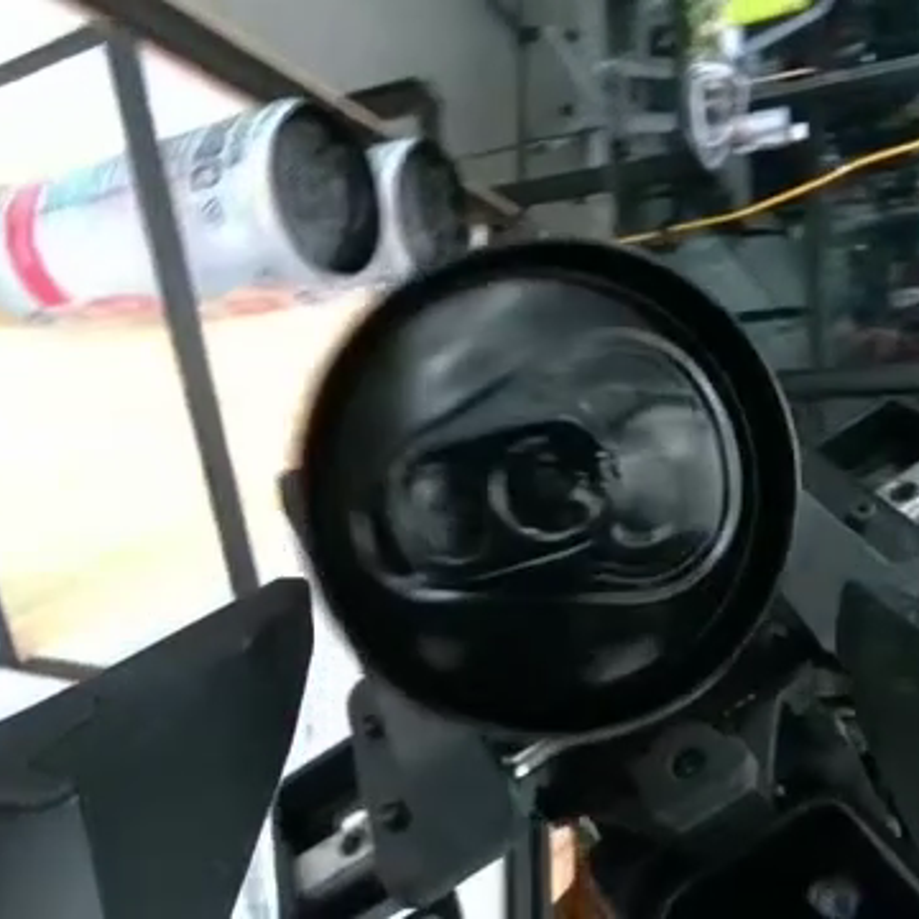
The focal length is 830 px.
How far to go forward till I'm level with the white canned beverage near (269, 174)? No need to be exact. I'd say 16 cm.
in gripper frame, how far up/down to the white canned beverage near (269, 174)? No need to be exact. The gripper should go 5 cm up.
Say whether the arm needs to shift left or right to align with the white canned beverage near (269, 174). Looks like left.
